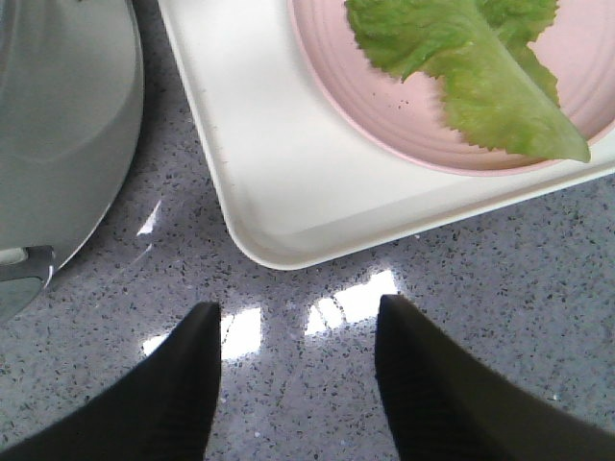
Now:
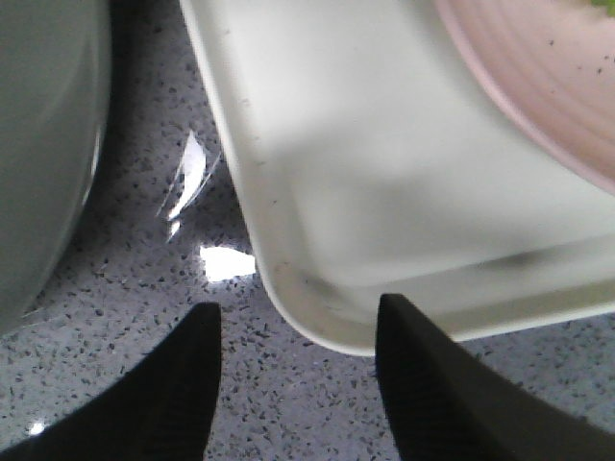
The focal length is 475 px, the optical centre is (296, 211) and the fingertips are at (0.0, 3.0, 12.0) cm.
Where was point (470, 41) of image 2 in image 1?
[330, 91]
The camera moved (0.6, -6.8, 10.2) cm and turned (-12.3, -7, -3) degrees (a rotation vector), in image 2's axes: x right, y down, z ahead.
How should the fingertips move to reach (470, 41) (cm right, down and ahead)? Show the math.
In image 1: (330, 91)
Lens distortion: small
With the camera's turn undone = (330, 91) rotated by (12.3, 7, 3) degrees = (405, -25)
Disparity in y = -25 - 41 = -66 px
Pixels from centre = -25 - 211 = -236 px
Depth = (focal length × move down - pixels from centre × move ahead) / disparity = (475 × (-6.8) - (-236) × 10.2) / (-66) = (-3230 - (-2407.2)) / (-66) = -822.8 / (-66) = 12.5 cm
Right of the camera = (x - centre x) × depth / focal length = (470 - 296) × 12.5 / 475 = 4.6 cm
Down from the camera = (y - centre y) × depth / focal length = (41 - 211) × 12.5 / 475 = -4.5 cm
Offset = (right, down, depth) - fingertips = (4.6, -4.5, 12.5) - (0.0, 3.0, 12.0) = (4.6, -7.5, 0.5) cm
Between the fingers? no
